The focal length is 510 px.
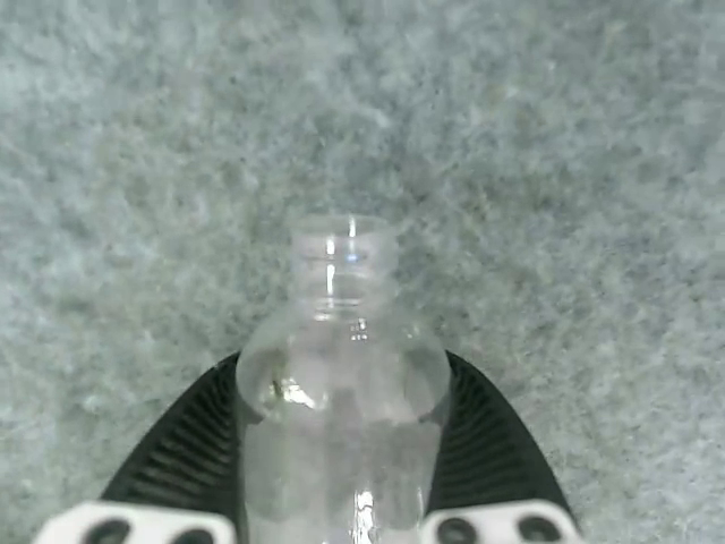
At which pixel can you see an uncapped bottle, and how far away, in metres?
(340, 283), 0.106 metres

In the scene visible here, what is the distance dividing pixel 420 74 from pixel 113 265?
7.6cm

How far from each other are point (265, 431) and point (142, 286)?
0.04 metres

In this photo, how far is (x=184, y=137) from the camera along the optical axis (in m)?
0.10

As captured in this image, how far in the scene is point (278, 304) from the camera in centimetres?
11.1

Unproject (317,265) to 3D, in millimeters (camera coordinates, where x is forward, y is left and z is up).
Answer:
(106, 12, 2)

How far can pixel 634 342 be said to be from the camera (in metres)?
0.12

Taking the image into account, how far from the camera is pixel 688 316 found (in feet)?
0.40

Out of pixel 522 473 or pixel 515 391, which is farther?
pixel 515 391

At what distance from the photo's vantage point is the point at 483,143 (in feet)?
0.35

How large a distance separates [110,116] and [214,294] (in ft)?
0.13

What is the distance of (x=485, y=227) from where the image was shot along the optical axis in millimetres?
112

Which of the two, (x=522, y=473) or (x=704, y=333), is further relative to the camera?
(x=704, y=333)

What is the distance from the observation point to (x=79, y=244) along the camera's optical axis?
108mm

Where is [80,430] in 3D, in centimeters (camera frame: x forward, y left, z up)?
(12.2, 6.9, -3.7)

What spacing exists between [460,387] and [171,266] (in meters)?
0.07

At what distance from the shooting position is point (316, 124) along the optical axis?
103 millimetres
